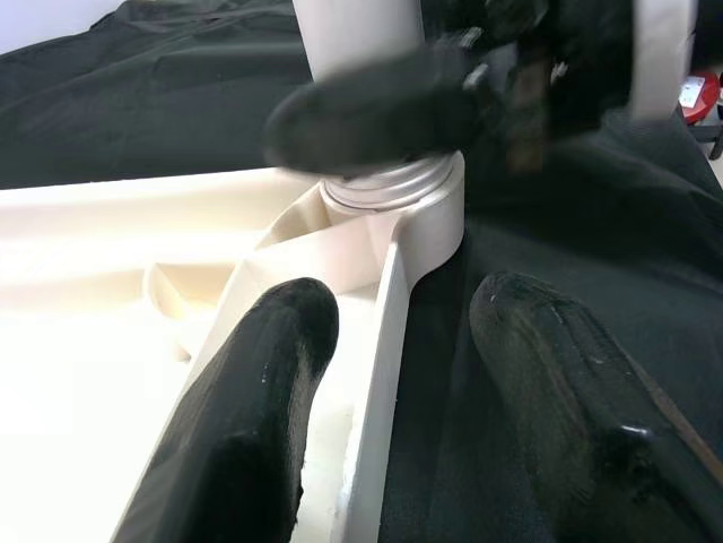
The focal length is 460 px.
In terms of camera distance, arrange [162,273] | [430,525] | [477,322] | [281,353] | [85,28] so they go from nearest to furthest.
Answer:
1. [281,353]
2. [477,322]
3. [430,525]
4. [162,273]
5. [85,28]

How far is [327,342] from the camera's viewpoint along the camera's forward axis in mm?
93

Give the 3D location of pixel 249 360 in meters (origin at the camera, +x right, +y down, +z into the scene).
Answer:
(-0.016, 0.013, 0.067)

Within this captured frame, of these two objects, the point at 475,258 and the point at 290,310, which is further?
the point at 475,258

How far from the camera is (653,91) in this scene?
109 millimetres

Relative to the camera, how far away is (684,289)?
0.181m

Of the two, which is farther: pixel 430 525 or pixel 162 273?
pixel 162 273

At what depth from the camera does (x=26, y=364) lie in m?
0.215

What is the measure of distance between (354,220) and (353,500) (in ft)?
0.354

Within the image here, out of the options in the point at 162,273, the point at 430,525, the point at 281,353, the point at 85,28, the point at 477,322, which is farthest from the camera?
the point at 85,28

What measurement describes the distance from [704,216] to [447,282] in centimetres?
11.5

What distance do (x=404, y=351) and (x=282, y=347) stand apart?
0.420 ft

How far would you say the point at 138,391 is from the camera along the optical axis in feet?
0.624

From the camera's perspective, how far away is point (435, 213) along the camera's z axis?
18.3 centimetres

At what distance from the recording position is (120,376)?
198mm

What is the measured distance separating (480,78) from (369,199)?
6.3cm

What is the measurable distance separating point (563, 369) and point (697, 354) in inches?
5.40

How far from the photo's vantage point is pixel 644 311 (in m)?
0.179

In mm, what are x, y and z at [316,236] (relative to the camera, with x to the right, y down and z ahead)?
(-18, -14, 186)

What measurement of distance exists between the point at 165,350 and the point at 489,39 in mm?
171

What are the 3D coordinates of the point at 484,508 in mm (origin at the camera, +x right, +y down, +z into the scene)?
(39, 75, 145)

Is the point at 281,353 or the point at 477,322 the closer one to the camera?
the point at 281,353

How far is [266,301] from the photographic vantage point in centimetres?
8.4
